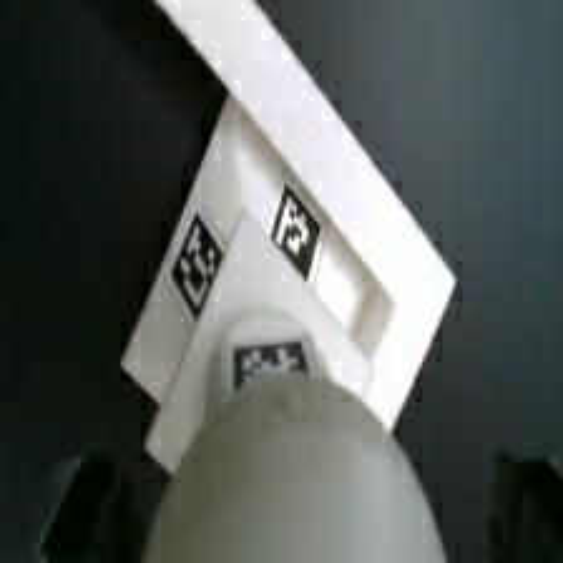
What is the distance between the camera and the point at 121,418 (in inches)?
7.74

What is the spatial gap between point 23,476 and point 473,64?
248 mm

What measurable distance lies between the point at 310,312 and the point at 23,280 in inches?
5.33

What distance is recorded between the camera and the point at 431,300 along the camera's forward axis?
178 millimetres

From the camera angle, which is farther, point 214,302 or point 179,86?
point 179,86

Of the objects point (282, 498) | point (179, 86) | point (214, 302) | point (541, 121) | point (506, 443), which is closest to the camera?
point (282, 498)

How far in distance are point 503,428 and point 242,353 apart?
18.0 centimetres

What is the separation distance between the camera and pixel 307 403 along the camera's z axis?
0.071 metres

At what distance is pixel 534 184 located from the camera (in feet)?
0.691

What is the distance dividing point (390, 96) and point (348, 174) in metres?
0.046

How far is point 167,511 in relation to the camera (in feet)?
0.237

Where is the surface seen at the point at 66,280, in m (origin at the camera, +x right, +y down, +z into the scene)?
(-0.101, 0.001, 0.184)

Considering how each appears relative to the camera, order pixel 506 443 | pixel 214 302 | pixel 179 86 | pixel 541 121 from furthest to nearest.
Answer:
pixel 506 443, pixel 541 121, pixel 179 86, pixel 214 302

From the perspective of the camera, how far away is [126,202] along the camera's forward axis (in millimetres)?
183

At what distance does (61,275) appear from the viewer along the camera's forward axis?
7.22 inches

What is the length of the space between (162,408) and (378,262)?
94mm

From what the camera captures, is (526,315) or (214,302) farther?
(526,315)

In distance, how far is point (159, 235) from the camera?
187 mm

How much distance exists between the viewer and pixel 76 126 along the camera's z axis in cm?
17.6

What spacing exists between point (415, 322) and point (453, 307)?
48mm

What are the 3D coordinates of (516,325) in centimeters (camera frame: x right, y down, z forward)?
(12.8, 1.5, 22.1)

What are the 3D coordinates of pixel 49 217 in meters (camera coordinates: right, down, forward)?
(-0.106, -0.015, 0.179)

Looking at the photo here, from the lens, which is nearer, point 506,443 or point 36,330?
point 36,330
